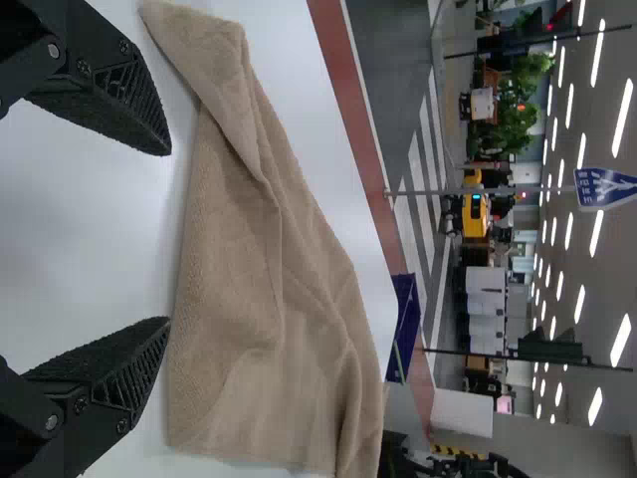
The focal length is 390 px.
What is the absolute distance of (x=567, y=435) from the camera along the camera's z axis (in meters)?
5.557

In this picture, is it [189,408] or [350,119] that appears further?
[350,119]

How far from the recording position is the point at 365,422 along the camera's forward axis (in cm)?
59.1

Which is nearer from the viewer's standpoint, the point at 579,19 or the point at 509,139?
the point at 579,19

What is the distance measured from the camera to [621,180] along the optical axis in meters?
2.871

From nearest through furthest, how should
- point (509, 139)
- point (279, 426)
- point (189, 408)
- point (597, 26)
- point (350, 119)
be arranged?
point (189, 408)
point (279, 426)
point (350, 119)
point (597, 26)
point (509, 139)

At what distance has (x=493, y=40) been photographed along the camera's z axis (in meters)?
6.343

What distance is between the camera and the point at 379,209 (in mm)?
3587

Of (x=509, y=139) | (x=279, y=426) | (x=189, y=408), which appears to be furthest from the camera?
(x=509, y=139)

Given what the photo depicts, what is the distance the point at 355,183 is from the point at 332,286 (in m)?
0.170

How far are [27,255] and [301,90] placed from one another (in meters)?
0.331

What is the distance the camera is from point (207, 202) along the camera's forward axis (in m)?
0.299

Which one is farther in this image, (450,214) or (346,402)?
(450,214)

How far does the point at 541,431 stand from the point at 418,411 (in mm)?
2004

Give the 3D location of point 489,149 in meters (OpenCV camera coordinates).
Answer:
(4.506, -2.245, 10.235)

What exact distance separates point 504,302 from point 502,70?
20.859ft

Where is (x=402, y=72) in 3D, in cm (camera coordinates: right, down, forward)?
(94.3, -181.4, 433.1)

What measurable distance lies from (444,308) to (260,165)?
752.8 cm

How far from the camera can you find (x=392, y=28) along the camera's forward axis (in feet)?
12.997

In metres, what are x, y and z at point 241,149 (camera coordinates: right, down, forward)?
(-0.061, -0.068, 0.313)

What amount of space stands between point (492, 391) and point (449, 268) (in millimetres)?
3259

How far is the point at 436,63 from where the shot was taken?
621.3cm

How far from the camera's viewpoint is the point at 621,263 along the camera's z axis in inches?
222.74
